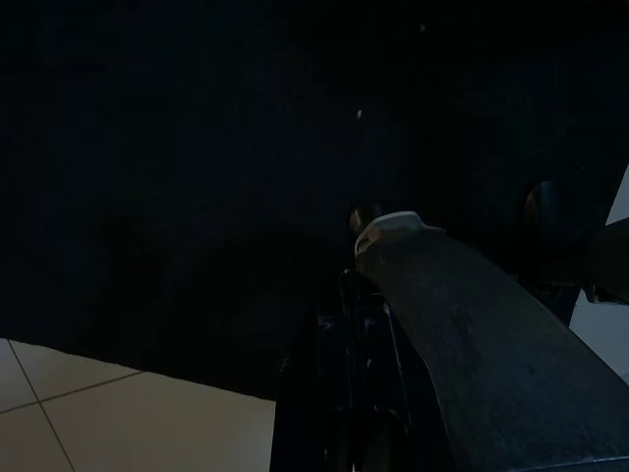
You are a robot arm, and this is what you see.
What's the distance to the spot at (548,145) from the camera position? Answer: 59.8 cm.
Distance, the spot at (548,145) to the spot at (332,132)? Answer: 32.6 cm.
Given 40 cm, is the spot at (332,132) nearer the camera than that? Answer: No.
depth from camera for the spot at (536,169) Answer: 61.0 cm.
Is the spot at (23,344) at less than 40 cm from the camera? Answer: No.
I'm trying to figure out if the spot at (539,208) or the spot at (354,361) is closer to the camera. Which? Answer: The spot at (354,361).
